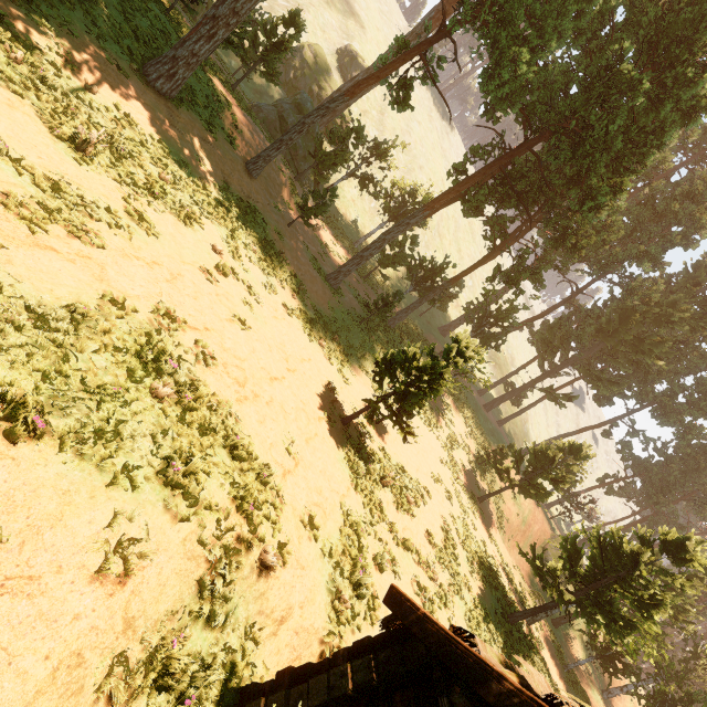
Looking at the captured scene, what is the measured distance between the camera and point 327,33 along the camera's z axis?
47.5 metres

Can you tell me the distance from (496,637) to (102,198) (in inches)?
833

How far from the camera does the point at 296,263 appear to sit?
2059cm

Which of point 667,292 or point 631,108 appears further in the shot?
point 667,292

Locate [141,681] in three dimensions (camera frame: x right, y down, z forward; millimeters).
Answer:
(-2770, 4289, 4629)

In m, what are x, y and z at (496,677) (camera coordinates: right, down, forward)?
(1.55, 3.51, 3.83)

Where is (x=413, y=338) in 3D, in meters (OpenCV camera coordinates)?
(5.77, -1.43, 33.91)

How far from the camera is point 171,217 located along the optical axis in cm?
1126

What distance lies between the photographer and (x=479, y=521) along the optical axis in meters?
24.3

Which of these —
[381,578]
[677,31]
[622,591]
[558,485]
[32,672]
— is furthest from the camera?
[558,485]

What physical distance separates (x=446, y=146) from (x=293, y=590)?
8584cm

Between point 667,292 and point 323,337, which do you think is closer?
point 323,337

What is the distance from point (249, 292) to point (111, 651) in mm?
10906

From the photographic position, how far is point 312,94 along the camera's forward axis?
122ft

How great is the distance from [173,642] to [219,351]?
19.0 ft

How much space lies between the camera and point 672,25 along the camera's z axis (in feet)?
52.5

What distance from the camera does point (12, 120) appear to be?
7.82 m

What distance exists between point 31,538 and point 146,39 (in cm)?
1876

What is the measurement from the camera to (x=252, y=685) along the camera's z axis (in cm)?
566

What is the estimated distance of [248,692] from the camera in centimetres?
562

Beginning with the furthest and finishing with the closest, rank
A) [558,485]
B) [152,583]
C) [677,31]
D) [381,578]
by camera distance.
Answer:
[558,485] > [677,31] > [381,578] > [152,583]

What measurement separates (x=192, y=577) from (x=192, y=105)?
1885 centimetres

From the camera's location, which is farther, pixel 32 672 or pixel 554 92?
pixel 554 92
